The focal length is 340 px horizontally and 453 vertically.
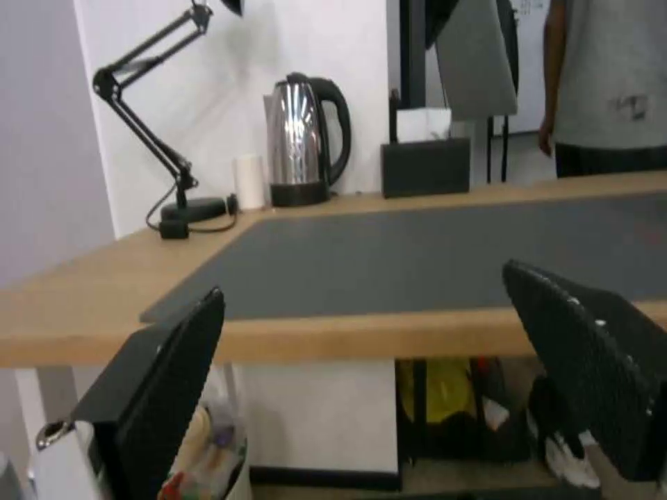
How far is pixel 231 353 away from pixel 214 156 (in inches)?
30.63

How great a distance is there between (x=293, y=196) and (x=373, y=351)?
1.862 ft

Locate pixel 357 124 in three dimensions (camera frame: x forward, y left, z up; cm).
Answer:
(90.4, -6.2, 26.1)

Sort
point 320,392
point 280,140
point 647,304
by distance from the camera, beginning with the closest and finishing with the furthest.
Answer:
point 647,304, point 280,140, point 320,392

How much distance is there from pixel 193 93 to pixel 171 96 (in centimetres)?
6.5

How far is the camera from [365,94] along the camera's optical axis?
887mm

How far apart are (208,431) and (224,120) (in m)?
0.61

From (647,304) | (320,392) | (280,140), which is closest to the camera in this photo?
(647,304)

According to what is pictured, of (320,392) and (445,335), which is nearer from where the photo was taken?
(445,335)

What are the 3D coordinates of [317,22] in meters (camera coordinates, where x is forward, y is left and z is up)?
(0.862, 0.043, 0.447)

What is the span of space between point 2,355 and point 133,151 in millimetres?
789

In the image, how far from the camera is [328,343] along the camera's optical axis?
0.27 metres

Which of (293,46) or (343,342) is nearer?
(343,342)

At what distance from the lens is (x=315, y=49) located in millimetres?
876

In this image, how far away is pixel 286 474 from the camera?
115.9cm

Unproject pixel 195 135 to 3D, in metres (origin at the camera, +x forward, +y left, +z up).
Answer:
(0.957, 0.393, 0.256)

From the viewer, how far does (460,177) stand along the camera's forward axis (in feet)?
2.59

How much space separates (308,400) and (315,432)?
0.301 feet

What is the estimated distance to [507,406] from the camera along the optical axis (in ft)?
4.12

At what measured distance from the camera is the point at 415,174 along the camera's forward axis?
794mm

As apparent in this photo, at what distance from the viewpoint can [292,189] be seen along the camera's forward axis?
79.6 cm

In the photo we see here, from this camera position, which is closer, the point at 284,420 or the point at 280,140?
the point at 280,140

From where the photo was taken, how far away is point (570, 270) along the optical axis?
0.33 meters
